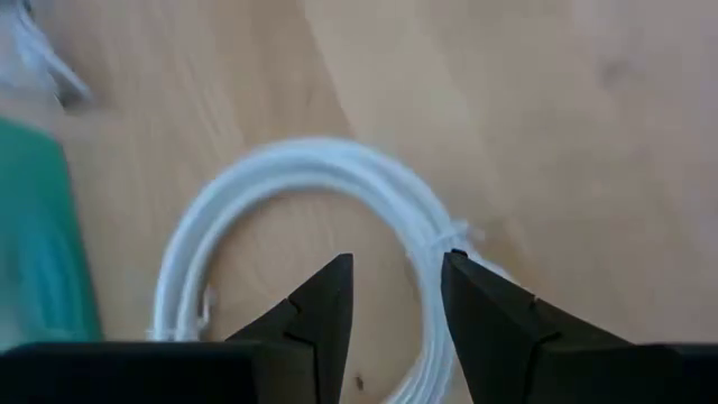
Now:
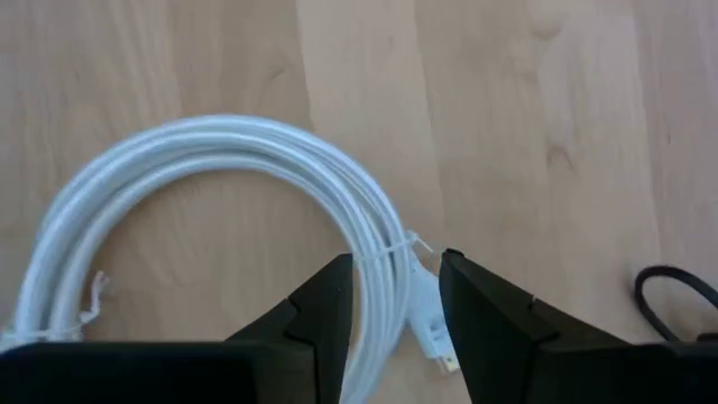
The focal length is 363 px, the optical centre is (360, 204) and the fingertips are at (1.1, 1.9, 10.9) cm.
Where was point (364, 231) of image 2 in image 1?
[411, 225]
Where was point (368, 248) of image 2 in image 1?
[417, 241]
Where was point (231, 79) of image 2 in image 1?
[278, 108]
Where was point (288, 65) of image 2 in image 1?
[320, 85]
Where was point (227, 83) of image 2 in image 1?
[274, 109]
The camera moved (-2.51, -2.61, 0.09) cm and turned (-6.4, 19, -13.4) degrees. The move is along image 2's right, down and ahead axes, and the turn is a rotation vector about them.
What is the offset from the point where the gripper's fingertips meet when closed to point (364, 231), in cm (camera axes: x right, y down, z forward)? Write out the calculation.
Same point in image 1: (411, 225)
Lens distortion: small
Without the rotation = (411, 225) rotated by (6.4, -19, 13.4) degrees = (289, 182)
Parallax in x = 289 − 364 = -75 px
Pixels from centre = 289 − 360 = -71 px
Depth = (focal length × move right − pixels from centre × move ahead) ÷ parallax = (363 × (-2.51) − (-71) × 0.09) ÷ (-75) = (-911.13 − (-6.39)) ÷ (-75) = -904.74 ÷ (-75) = 12.1 cm
Right of the camera = (x − centre x) × depth ÷ focal length = (364 − 360) × 12.1 ÷ 363 = 0.1 cm
Down from the camera = (y − centre y) × depth ÷ focal length = (231 − 204) × 12.1 ÷ 363 = 0.9 cm
From the fingertips = (right, down, depth) − fingertips = (0.1, 0.9, 12.1) − (1.1, 1.9, 10.9) = (-1.0, -1.0, 1.2) cm
Between the fingers? maybe
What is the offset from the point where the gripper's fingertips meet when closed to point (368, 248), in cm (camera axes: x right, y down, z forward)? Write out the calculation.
Same point in image 1: (417, 241)
Lens distortion: small
Without the rotation = (417, 241) rotated by (6.4, -19, 13.4) degrees = (291, 198)
Parallax in x = 291 − 368 = -77 px
Pixels from centre = 291 − 360 = -69 px
Depth = (focal length × move right − pixels from centre × move ahead) ÷ parallax = (363 × (-2.51) − (-69) × 0.09) ÷ (-77) = (-911.13 − (-6.21)) ÷ (-77) = -904.92 ÷ (-77) = 11.8 cm
Right of the camera = (x − centre x) × depth ÷ focal length = (368 − 360) × 11.8 ÷ 363 = 0.3 cm
Down from the camera = (y − centre y) × depth ÷ focal length = (248 − 204) × 11.8 ÷ 363 = 1.4 cm
From the fingertips = (right, down, depth) − fingertips = (0.3, 1.4, 11.8) − (1.1, 1.9, 10.9) = (-0.8, -0.5, 0.9) cm
Between the fingers? maybe
